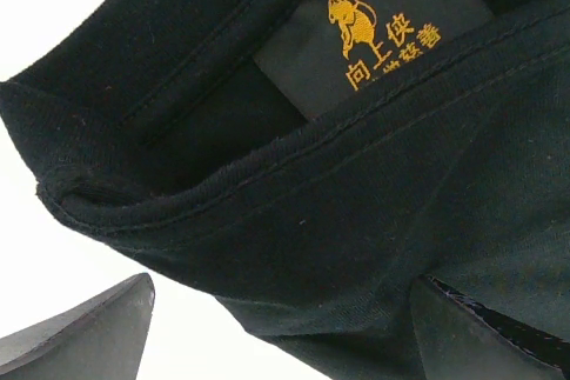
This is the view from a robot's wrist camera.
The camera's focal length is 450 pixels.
The z-distance from the camera to the black cloth at (491, 167) is 4.9 inches.
The TCP must translate sideways to align with the black cloth at (491, 167), by 2.3 inches right.
